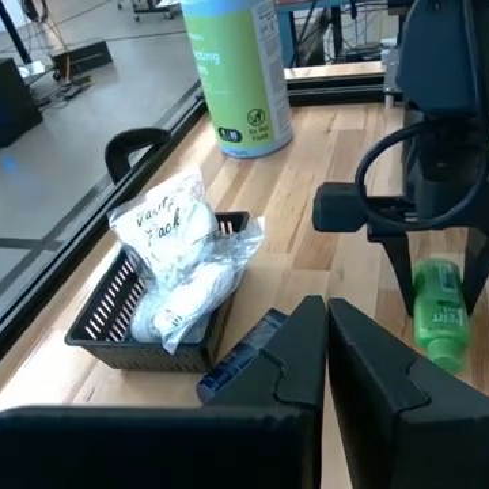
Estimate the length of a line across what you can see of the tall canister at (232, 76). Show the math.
Real size ≈ 10.4 cm
Opposite edges: (201, 82), (282, 67)
Size in the image = √((282 − 201)² + (82 − 67)²) = 82 px
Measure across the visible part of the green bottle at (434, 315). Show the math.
Real size ≈ 3.7 cm
Opposite edges: (413, 315), (466, 315)
Size in the image = 466 − 413 = 53 px
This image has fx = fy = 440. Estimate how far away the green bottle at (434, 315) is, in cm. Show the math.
Depth = focal length × real size / size in the image = 440 × 3.7 / 53 = 30.7 cm
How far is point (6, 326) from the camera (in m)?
0.409
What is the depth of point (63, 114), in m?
3.710
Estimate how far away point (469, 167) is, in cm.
25.8
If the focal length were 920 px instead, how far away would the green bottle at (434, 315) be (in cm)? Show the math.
Depth = focal length × real size / size in the image = 920 × 3.7 / 53 = 64.2 cm
